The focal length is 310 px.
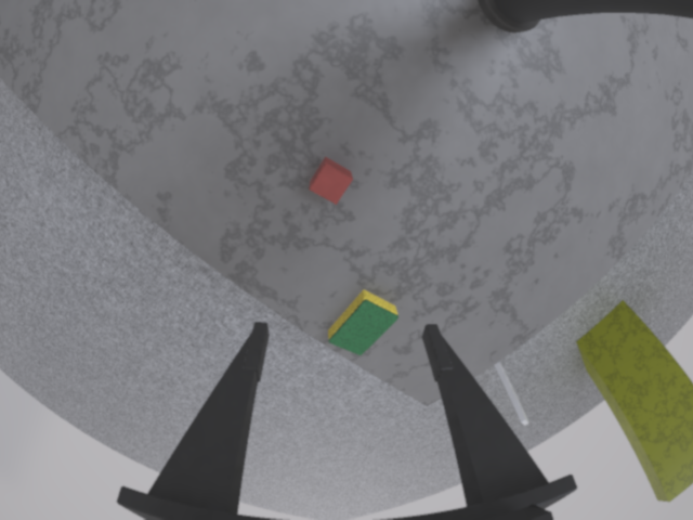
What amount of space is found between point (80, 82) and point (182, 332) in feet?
5.331

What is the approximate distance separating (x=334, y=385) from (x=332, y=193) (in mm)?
1811

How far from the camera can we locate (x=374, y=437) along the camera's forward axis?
2.367 metres

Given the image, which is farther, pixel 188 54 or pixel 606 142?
pixel 606 142

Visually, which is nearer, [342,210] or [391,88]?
[391,88]

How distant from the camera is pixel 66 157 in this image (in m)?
1.026

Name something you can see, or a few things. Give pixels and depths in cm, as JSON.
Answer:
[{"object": "block", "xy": [330, 180], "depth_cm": 34.0}, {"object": "sponge", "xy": [363, 323], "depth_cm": 46.3}]

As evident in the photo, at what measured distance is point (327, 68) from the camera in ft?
1.005

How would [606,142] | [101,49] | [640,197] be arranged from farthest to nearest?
1. [640,197]
2. [606,142]
3. [101,49]

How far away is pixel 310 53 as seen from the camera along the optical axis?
0.969ft

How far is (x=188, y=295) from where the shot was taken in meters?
1.484

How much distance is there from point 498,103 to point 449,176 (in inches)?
4.74

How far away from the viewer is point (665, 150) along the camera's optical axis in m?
0.357

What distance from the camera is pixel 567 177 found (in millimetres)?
388

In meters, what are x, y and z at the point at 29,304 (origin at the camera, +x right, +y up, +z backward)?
(-2.394, -0.344, -1.458)

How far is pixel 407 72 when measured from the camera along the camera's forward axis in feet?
1.025

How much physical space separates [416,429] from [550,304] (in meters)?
2.293

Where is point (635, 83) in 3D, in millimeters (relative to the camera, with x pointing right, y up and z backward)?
(489, 293, -300)
